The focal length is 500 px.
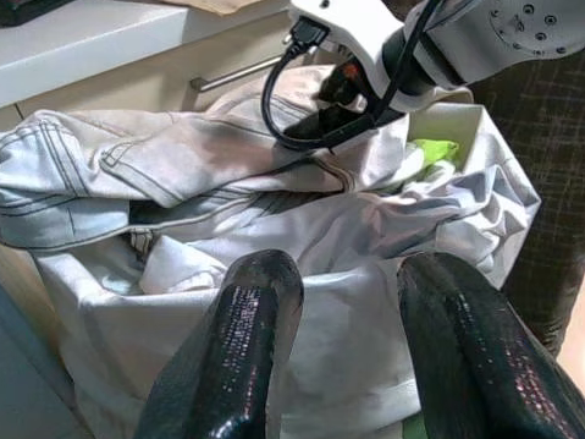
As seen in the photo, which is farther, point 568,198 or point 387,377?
point 568,198

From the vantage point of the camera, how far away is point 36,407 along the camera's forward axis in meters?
0.393

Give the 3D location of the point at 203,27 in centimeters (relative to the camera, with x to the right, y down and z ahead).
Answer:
(-10.1, -21.6, 56.7)

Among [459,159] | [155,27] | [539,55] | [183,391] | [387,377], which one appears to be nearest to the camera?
[183,391]

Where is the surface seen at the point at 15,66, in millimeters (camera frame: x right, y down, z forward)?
(-267, -147, 484)

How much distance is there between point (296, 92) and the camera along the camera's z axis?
0.430 m

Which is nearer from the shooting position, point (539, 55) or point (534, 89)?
point (539, 55)

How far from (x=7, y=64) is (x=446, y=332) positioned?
0.533m

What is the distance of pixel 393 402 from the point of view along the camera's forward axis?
336 millimetres

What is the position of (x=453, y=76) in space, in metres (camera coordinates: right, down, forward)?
(0.100, -0.088, 0.306)

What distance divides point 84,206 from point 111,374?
0.355 ft

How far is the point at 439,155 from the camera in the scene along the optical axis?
43.5 centimetres

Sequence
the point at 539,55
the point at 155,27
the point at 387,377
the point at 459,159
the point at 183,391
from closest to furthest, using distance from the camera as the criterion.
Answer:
the point at 183,391
the point at 539,55
the point at 387,377
the point at 459,159
the point at 155,27

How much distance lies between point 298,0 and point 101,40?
27.9 centimetres

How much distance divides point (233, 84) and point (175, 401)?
23.58 inches

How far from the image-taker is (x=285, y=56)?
0.338 meters

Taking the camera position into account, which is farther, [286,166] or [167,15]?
[167,15]

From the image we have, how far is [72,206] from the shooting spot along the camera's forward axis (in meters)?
0.310

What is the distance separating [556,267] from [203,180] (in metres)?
0.366

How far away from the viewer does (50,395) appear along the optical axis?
39.8cm

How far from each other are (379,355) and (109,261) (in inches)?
7.38

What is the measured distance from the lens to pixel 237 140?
0.389 metres

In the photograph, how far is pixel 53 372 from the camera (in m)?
0.392
